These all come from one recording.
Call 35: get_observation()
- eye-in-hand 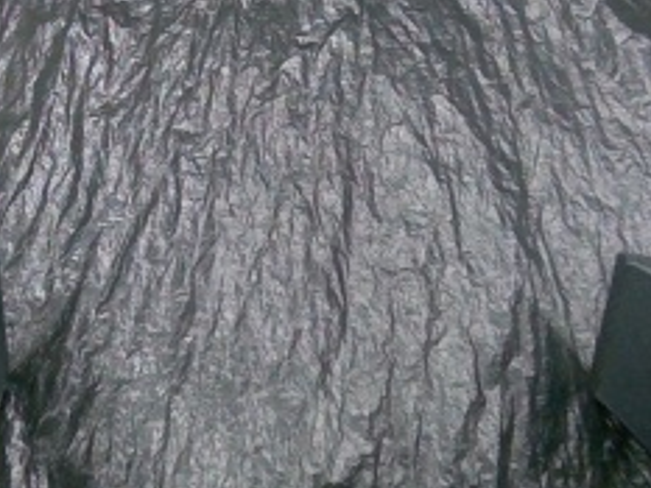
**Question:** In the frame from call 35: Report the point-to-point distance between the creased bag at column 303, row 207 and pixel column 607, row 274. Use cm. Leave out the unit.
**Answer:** 4.8

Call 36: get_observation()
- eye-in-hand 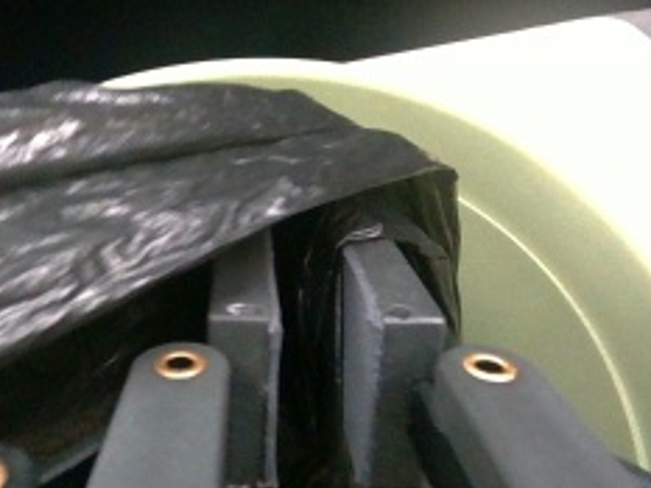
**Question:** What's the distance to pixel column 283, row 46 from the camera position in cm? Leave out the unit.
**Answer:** 124.3

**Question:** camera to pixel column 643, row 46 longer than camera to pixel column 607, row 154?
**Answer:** yes

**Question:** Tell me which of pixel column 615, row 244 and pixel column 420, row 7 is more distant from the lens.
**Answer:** pixel column 420, row 7

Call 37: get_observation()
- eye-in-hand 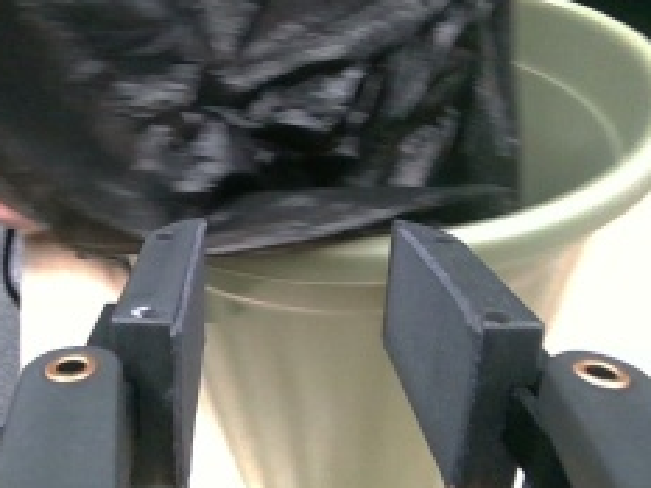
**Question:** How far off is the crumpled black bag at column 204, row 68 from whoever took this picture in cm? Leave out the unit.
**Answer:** 18.7

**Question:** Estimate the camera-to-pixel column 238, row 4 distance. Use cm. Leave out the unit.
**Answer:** 19.5

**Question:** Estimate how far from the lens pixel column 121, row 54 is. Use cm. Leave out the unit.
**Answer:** 16.8

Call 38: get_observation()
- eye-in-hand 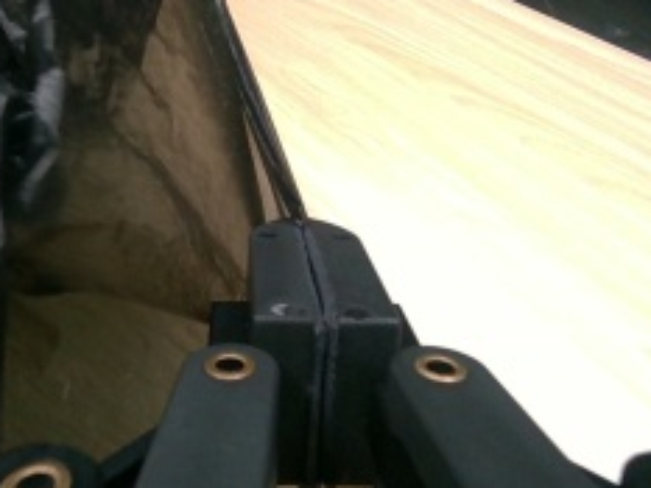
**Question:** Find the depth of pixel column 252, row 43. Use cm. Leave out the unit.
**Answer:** 43.1

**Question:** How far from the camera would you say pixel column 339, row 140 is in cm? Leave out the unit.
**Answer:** 35.7

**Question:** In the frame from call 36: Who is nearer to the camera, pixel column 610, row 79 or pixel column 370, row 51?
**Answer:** pixel column 610, row 79

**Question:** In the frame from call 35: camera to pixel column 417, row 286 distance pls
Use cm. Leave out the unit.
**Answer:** 9.6

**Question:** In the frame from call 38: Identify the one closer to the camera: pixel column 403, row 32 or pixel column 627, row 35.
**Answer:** pixel column 403, row 32

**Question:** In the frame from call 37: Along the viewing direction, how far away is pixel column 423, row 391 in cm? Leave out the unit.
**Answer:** 9.2

